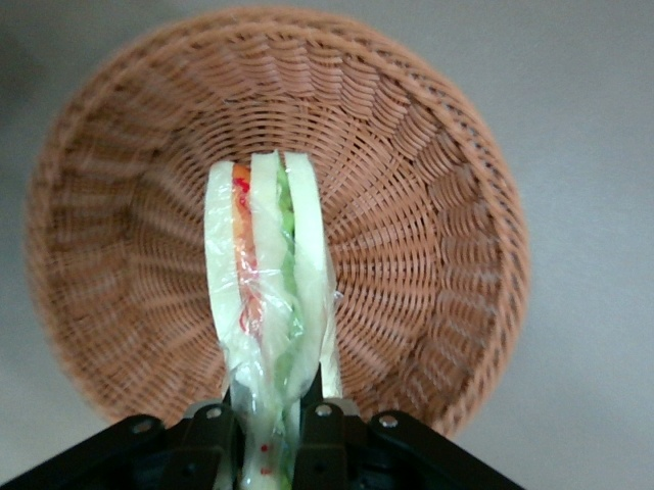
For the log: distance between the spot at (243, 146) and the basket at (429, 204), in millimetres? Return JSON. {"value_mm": 123}
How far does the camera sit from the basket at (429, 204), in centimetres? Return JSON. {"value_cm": 25.2}
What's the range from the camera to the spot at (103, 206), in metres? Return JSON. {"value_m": 0.255}
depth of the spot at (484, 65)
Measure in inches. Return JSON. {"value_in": 9.5}
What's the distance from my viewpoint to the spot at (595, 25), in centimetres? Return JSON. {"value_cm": 23.1}
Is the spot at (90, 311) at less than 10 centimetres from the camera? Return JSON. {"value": false}
